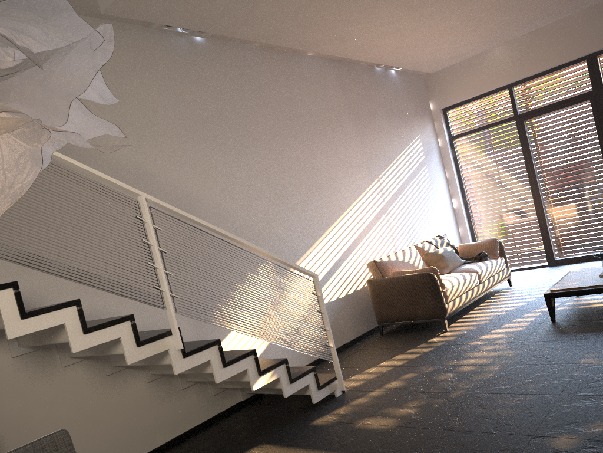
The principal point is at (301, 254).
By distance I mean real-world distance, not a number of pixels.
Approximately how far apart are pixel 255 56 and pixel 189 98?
1195mm

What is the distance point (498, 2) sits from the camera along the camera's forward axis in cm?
585

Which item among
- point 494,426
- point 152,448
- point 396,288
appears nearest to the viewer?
point 494,426

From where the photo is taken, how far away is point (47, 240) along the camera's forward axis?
110 inches

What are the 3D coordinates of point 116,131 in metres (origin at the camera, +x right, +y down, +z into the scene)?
(-0.37, -0.25, 1.04)

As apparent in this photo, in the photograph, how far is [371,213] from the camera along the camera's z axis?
695cm

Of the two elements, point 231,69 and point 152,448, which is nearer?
point 152,448

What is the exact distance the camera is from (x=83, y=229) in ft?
9.64

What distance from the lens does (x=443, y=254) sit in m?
6.87

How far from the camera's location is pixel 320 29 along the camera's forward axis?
5.37 m

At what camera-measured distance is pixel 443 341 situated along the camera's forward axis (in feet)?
17.6

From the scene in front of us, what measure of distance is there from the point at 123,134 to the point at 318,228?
5.05m

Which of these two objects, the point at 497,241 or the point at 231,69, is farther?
the point at 497,241

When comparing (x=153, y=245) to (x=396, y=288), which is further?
(x=396, y=288)

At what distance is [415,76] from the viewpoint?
858 centimetres

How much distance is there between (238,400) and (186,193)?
194 cm

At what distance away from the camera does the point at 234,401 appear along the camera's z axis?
4.74 metres

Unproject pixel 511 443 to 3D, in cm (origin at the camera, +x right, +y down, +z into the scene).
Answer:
(117, 105, 291)

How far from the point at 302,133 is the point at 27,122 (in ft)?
17.5

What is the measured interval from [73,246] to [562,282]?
4644 mm

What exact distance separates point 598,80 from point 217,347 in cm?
678

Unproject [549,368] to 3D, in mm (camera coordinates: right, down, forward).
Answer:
(1855, 848, 3896)

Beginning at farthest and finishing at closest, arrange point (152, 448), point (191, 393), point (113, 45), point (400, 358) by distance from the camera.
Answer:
point (400, 358)
point (191, 393)
point (152, 448)
point (113, 45)
